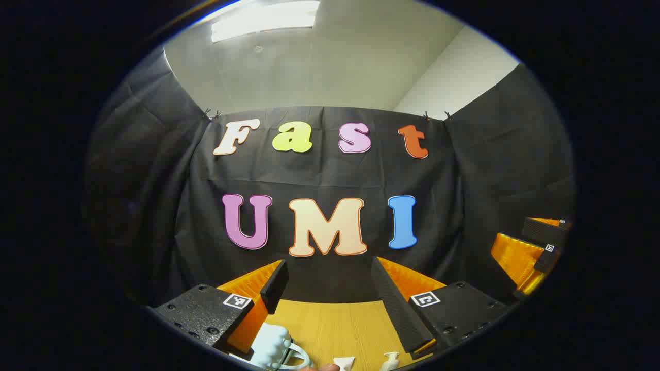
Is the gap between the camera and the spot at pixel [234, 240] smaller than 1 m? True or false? True
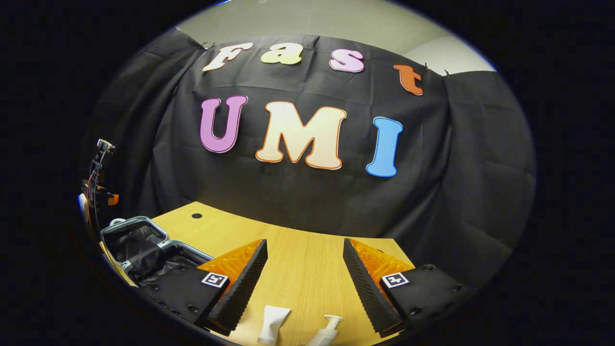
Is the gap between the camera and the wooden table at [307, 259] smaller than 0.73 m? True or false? True
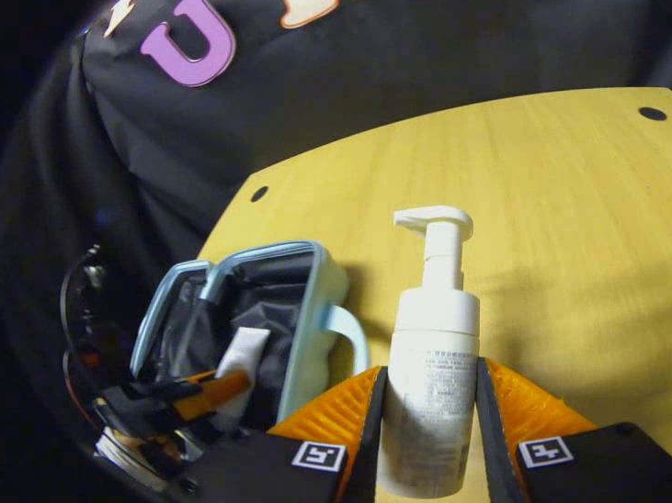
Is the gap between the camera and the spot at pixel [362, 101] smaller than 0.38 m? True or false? False
